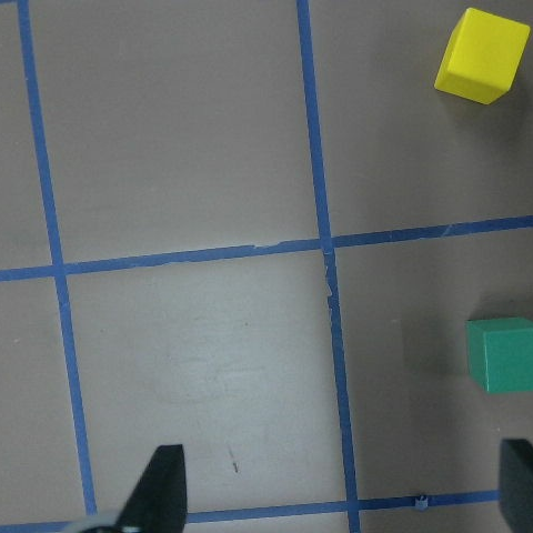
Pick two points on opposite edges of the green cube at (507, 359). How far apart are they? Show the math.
Actual size ~ 6.1 cm
Opposite edges: (505, 318), (510, 391)
Size in the image = sqrt((510 - 505)**2 + (391 - 318)**2) = 73 px
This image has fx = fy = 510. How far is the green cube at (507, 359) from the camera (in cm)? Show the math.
Depth = focal length * actual size / size in the image = 510 * 6.1 / 73 = 42.6 cm
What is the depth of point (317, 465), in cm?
46.8
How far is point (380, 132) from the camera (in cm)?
44.0
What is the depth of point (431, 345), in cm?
45.4
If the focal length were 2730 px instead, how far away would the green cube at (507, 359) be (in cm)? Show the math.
Depth = focal length * actual size / size in the image = 2730 * 6.1 / 73 = 228.1 cm
